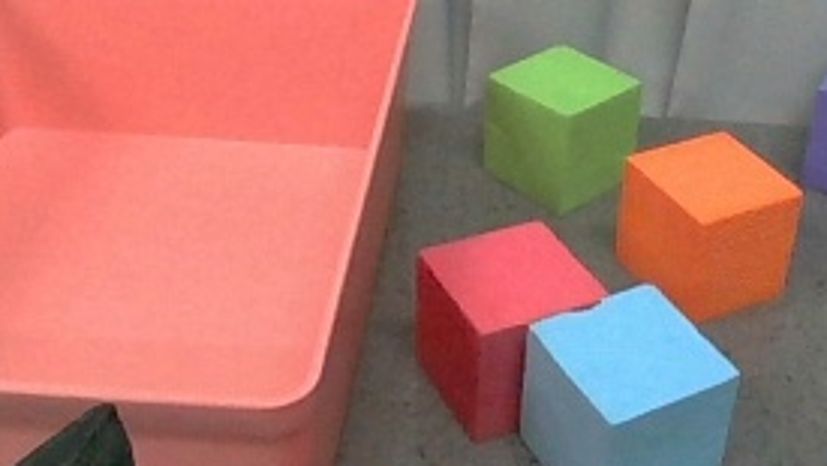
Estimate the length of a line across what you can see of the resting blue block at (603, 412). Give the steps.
True size ≈ 8.5 cm
Edge pixels: (530, 445), (725, 360)
Apparent size = √((725 - 530)² + (445 - 360)²) = 213 px
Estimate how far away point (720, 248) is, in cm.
54.1
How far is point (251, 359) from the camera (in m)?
0.522
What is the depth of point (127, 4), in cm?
62.9
